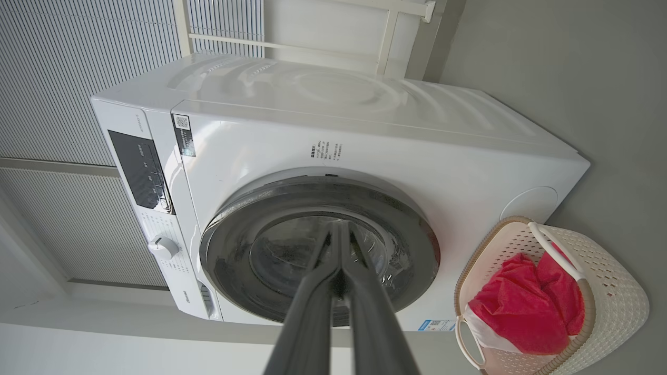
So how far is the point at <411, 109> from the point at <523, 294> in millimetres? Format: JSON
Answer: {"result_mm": 410}
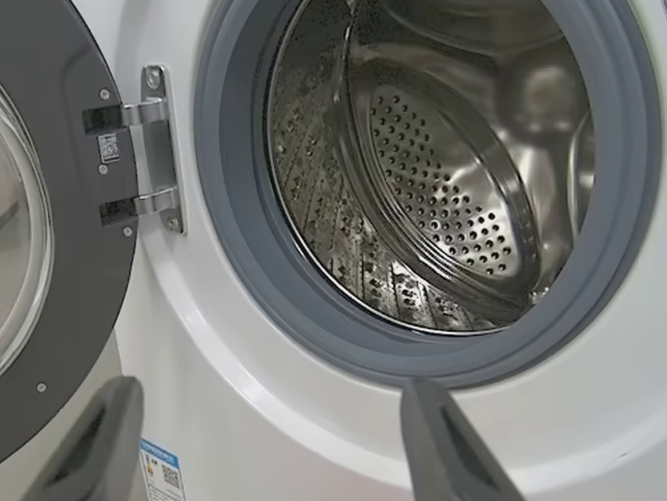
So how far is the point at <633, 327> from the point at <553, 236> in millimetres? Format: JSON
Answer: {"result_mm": 408}
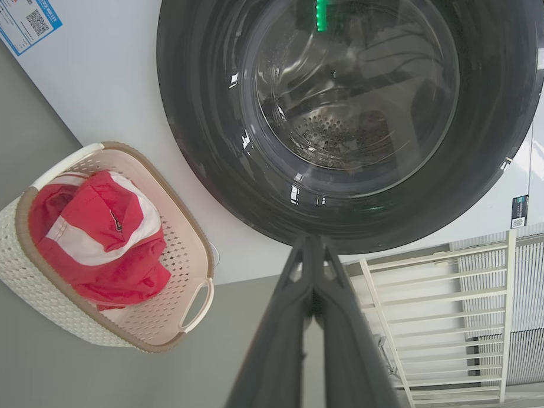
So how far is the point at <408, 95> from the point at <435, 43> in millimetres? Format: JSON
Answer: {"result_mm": 72}
